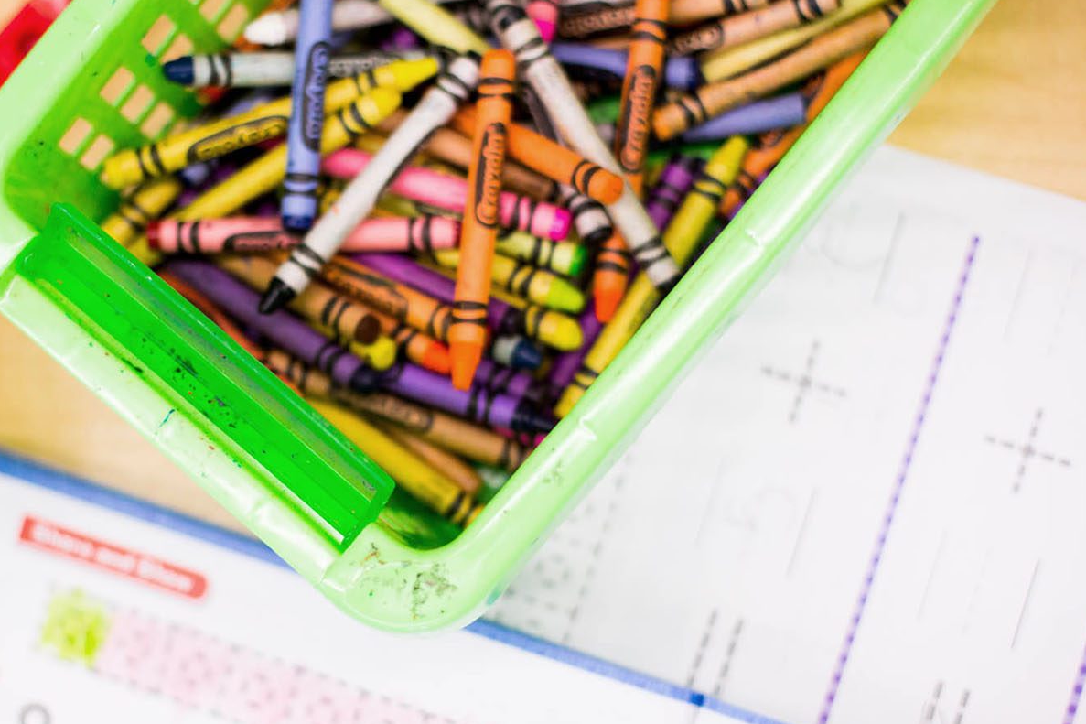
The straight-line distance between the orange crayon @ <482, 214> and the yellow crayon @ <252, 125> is 62 millimeters.
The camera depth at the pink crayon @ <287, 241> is 351 millimeters.
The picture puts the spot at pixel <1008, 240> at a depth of 367 millimeters.
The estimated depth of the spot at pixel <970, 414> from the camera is 368 millimeters.
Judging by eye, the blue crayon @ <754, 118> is 348 millimeters from the camera.
